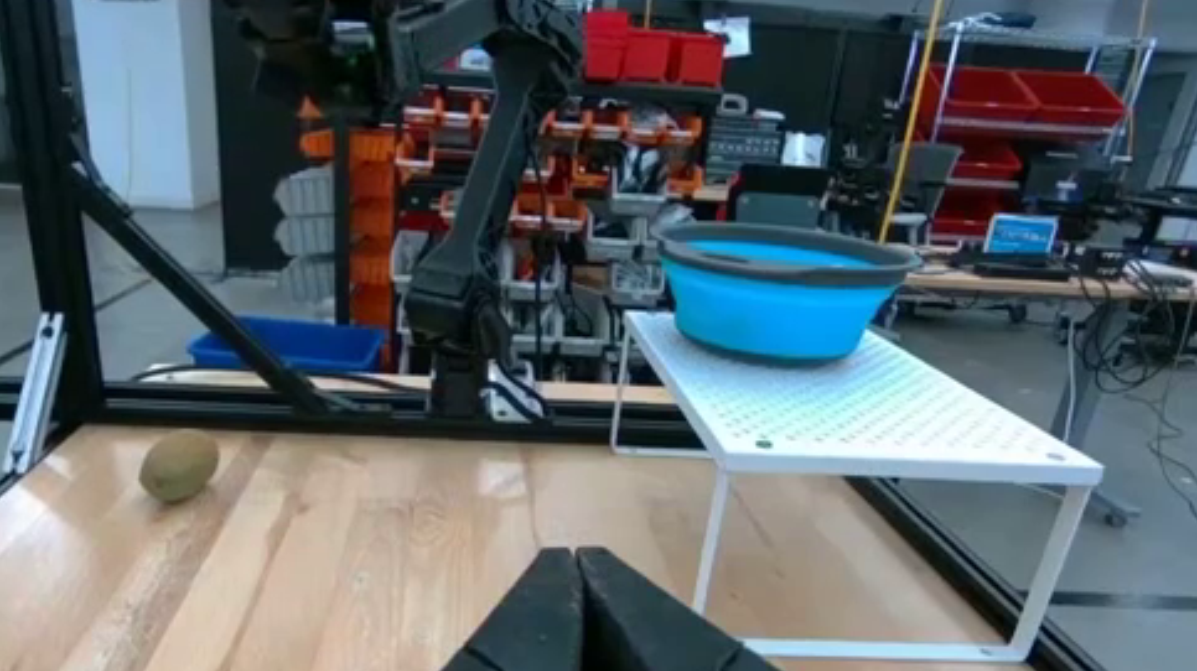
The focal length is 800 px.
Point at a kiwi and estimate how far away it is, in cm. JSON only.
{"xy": [182, 459], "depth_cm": 62.5}
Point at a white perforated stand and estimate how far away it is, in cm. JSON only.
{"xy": [866, 414], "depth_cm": 50.6}
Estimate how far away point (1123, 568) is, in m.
2.366
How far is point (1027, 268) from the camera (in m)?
2.418
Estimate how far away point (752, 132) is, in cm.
325.8
